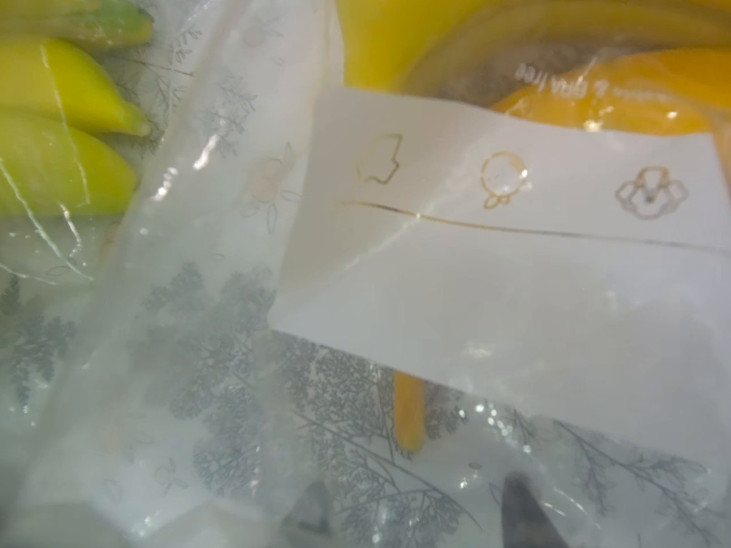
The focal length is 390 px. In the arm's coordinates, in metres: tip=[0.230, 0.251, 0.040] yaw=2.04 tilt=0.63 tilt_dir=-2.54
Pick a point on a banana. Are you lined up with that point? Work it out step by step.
Banana: pixel (41, 76)
Where the gripper would land, going straight down: (420, 466)
Gap right in the picture ≈ -0.126 m
Gap up in the picture ≈ 0.117 m
Picture right, in the arm's axes = (cos(yaw), sin(yaw)) = (cos(2.04), sin(2.04)) = (-0.452, 0.892)
Picture up, in the arm's axes = (-sin(yaw), cos(yaw)) = (-0.892, -0.452)
Move = gap right × picture right + gap up × picture up = -0.126 × (-0.452, 0.892) + 0.117 × (-0.892, -0.452) = (-0.047, -0.165) m
Goal = tip + move = (0.230, 0.251) + (-0.047, -0.165) = (0.183, 0.086) m
Length of the move = √((-0.047)² + (-0.165)²) = 0.172 m
Lined up (within 0.02 m)? 0.172 ≥ 0.02, so no
